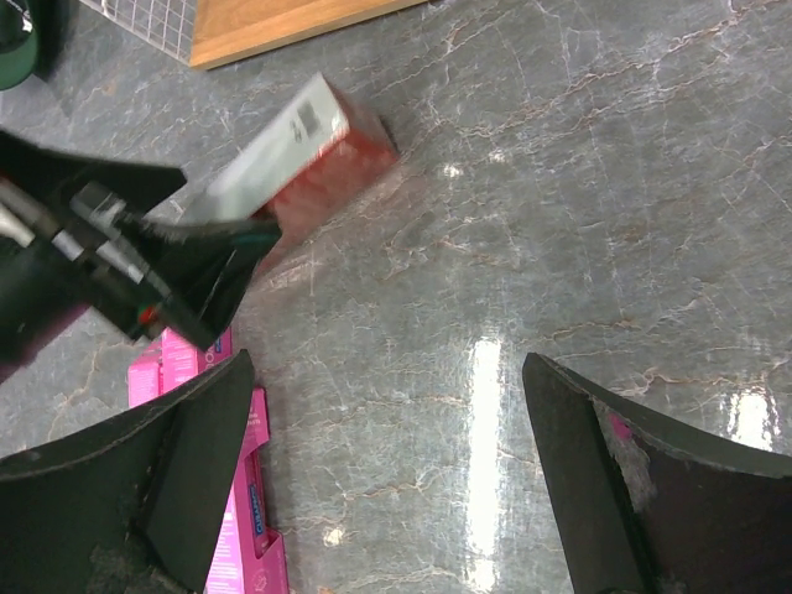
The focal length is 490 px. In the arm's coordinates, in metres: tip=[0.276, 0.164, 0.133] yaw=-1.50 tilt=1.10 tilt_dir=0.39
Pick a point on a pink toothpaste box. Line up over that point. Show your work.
Pink toothpaste box: pixel (249, 563)
Spot straight below the gripper: (510, 365)
Error right in the image ≈ -0.155 m
Error up in the image ≈ -0.117 m
Image right, in the arm's axes = (cos(yaw), sin(yaw)) = (cos(-1.50), sin(-1.50)) = (0.071, -0.997)
Image up, in the arm's axes = (-sin(yaw), cos(yaw)) = (0.997, 0.071)
Move = error right · image right + error up · image up = -0.155 · (0.071, -0.997) + (-0.117) · (0.997, 0.071) = (-0.128, 0.146) m
New position = tip + move = (0.276, 0.164) + (-0.128, 0.146) = (0.148, 0.310) m
Length of the move = √((-0.128)² + 0.146²) = 0.194 m
Lined up already (within 0.02 m)? 0.194 ≥ 0.02, so no
